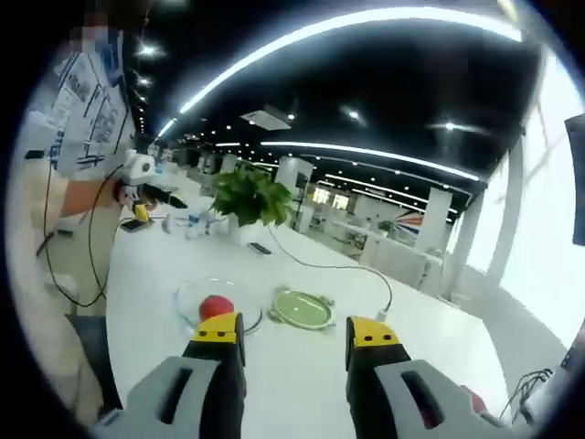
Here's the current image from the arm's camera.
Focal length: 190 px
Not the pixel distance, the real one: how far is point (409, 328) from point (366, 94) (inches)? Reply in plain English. Around 119.0 inches.
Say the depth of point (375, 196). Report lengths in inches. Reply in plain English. Estimated at 200.3 inches.
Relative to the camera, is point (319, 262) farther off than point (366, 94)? nope
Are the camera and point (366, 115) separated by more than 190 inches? nope
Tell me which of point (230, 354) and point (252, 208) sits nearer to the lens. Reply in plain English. Point (230, 354) sits closer.
